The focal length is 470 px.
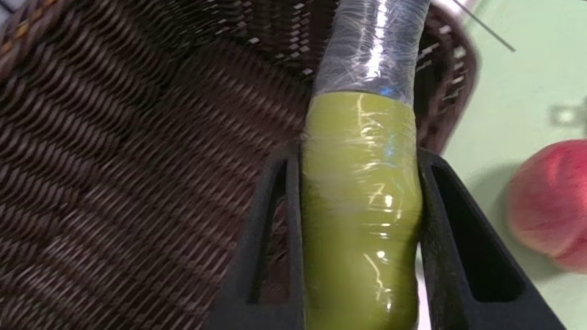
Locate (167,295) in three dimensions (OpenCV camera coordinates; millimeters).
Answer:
(-76, 79, 290)

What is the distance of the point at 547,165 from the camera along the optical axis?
0.245 metres

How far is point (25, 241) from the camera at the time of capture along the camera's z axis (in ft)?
0.969

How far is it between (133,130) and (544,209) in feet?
0.842

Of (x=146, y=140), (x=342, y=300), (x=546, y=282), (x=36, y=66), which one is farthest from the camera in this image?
(x=146, y=140)

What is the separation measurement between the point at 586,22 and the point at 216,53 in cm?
26.6

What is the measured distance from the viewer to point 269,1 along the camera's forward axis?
10.93 inches

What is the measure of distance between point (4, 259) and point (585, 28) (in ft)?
1.364

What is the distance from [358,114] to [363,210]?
2.2 cm

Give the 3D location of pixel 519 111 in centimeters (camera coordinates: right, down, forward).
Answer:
(15.5, -3.7, 31.5)

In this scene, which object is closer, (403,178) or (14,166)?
(403,178)

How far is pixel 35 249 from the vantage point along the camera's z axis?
302 mm

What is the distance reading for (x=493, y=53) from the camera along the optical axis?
1.078ft

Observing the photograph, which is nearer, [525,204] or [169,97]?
[525,204]

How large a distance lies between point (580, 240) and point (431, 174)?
0.562ft

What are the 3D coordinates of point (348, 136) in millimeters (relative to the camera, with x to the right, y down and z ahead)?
(13, -6, 106)

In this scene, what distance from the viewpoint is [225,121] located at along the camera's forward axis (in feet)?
1.049

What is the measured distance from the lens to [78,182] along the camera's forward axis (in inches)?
12.08

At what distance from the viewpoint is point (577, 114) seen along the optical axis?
1.021ft

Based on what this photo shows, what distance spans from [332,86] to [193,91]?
0.754 feet

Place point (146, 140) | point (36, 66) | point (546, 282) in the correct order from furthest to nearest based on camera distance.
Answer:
1. point (146, 140)
2. point (546, 282)
3. point (36, 66)

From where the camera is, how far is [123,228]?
1.002 feet
